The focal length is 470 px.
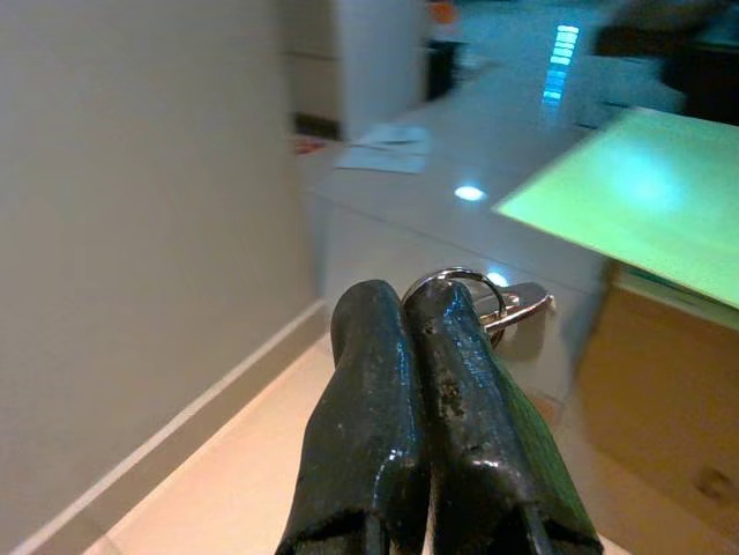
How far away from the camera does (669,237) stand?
0.458 m

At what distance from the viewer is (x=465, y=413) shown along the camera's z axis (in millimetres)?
61

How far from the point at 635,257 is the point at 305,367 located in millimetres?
753

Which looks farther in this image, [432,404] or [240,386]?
[240,386]

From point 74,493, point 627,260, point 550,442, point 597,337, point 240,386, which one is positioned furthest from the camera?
point 240,386

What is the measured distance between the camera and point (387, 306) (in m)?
0.086

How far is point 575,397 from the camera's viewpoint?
1.963 feet

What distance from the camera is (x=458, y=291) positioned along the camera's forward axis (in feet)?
0.300

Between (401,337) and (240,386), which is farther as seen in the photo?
(240,386)

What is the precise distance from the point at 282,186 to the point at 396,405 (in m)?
0.839

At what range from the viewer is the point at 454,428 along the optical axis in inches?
2.39

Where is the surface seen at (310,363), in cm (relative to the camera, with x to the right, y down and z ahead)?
(-14.0, 20.0, 104.2)

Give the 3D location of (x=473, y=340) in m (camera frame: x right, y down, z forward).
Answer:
(0.016, 0.010, 0.074)

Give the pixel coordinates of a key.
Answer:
(493,305)

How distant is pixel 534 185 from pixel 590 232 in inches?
4.07

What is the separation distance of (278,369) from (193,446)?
224mm

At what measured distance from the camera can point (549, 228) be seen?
47.2cm

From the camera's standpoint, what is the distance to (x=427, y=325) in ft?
0.262
